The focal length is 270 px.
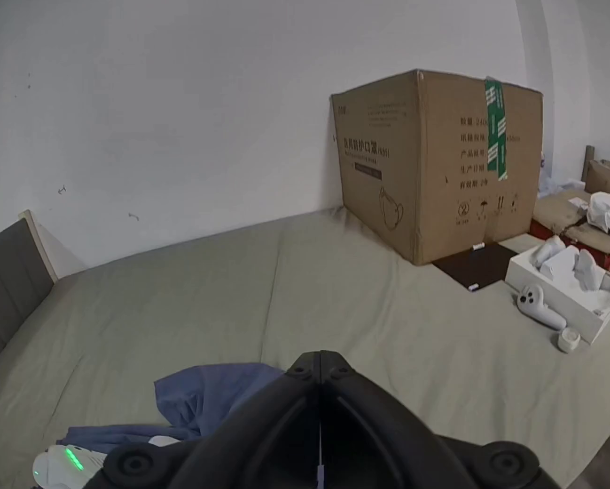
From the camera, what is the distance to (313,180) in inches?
44.69

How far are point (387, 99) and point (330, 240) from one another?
471mm

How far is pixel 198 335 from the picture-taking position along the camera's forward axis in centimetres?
53.9

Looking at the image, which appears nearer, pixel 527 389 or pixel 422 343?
pixel 527 389

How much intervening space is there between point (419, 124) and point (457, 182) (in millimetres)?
185

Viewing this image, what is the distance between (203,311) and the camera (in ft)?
2.02

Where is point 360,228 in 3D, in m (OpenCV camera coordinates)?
(0.197, -0.055, 0.931)

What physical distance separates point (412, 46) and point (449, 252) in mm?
1001

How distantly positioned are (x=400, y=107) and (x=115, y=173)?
1084 mm

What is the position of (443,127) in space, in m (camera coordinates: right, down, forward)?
(0.317, -0.272, 0.524)

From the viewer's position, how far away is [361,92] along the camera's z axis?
0.74 metres

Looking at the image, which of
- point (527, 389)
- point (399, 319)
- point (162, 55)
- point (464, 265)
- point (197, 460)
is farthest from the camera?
point (162, 55)

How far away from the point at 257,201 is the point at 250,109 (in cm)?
38.3

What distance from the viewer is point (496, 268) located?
0.59m

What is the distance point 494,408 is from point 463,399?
0.05 m

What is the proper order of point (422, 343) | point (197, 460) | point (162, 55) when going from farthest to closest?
point (162, 55), point (422, 343), point (197, 460)

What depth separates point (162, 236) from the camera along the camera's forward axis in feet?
3.51

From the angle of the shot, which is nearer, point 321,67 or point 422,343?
point 422,343

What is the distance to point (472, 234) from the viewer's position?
2.191ft

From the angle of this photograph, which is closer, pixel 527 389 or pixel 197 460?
pixel 197 460

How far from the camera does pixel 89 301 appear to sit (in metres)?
0.72

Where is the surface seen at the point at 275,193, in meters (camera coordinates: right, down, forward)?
(-0.126, -0.218, 1.121)

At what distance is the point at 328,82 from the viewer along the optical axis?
97.8cm
